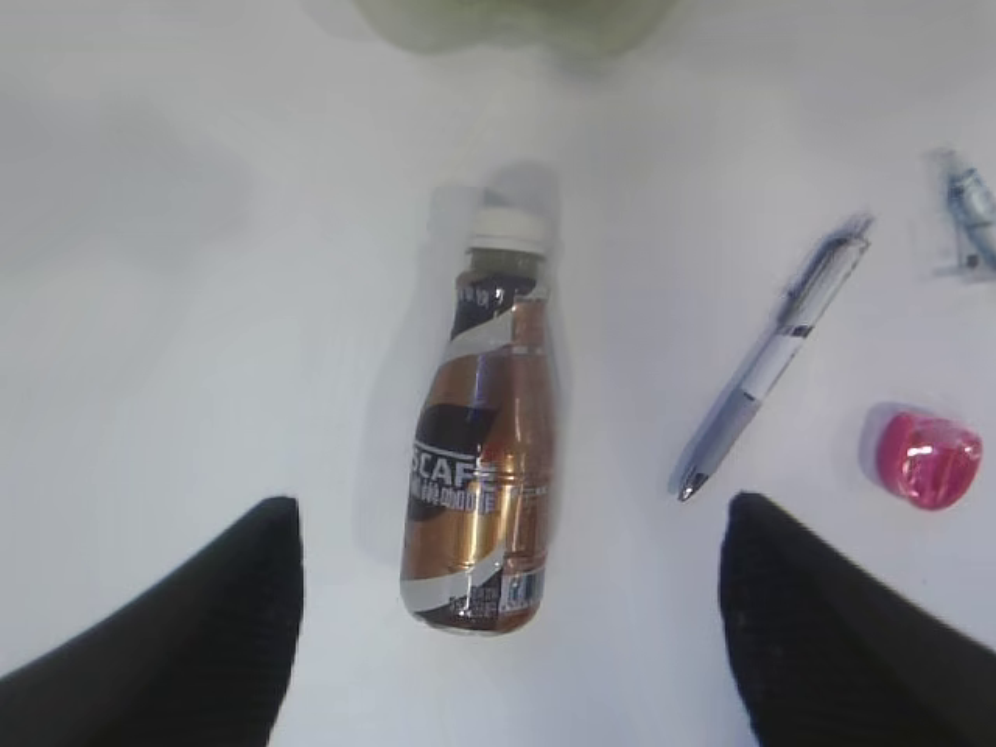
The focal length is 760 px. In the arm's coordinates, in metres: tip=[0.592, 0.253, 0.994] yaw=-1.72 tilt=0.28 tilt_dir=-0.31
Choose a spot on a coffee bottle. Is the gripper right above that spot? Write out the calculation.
Coffee bottle: at (484, 469)
Spot straight below the gripper: (486, 390)
Error right in the image ≈ -0.001 m
Error up in the image ≈ -0.028 m
Image right, in the arm's axes = (cos(yaw), sin(yaw)) = (cos(-1.72), sin(-1.72)) = (-0.149, -0.989)
Image up, in the arm's axes = (-sin(yaw), cos(yaw)) = (0.989, -0.149)
Move = error right × image right + error up × image up = -0.001 × (-0.149, -0.989) + (-0.028) × (0.989, -0.149) = (-0.028, 0.005) m
New position = tip + move = (0.592, 0.253) + (-0.028, 0.005) = (0.564, 0.258) m
Distance to move = √((-0.028)² + 0.005²) = 0.028 m
Lined up (within 0.02 m)? 0.028 ≥ 0.02, so no
